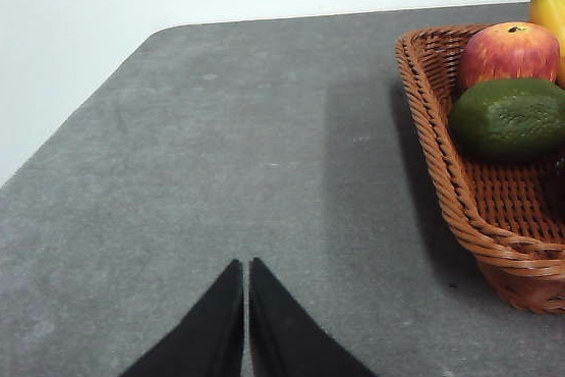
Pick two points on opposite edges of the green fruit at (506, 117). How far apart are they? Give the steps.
Actual size ≈ 5.5 cm
Endpoints: (506, 78), (506, 160)
Size in the image = 160 - 78 = 82 px
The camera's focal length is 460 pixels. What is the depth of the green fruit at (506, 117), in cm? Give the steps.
Distance from the camera = focal length × actual size / size in the image = 460 × 5.5 / 82 = 30.9 cm
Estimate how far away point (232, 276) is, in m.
0.11
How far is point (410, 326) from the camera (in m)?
0.24
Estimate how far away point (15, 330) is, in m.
0.26
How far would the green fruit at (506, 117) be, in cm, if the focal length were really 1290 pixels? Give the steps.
Distance from the camera = focal length × actual size / size in the image = 1290 × 5.5 / 82 = 86.5 cm
